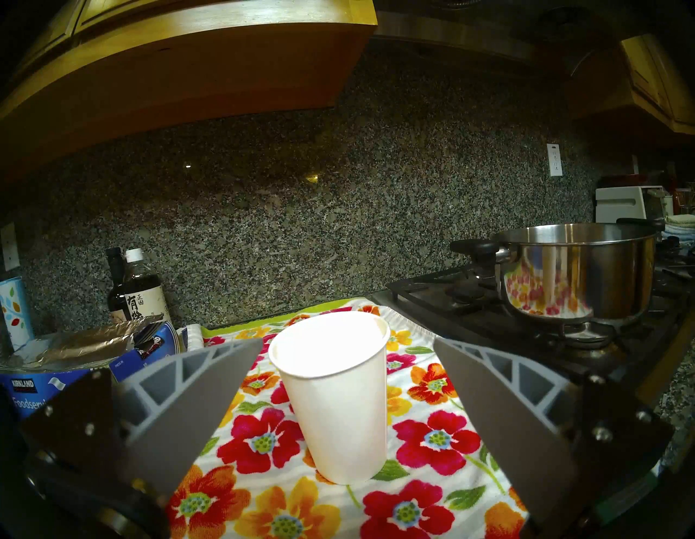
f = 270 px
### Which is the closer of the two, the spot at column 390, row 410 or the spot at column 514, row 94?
Pretty sure it's the spot at column 390, row 410.

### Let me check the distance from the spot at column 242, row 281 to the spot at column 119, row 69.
~0.447m

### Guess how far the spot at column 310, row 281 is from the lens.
Around 0.628m.

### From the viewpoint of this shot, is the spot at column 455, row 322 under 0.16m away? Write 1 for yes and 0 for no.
0

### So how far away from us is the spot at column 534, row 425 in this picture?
Around 0.055m.

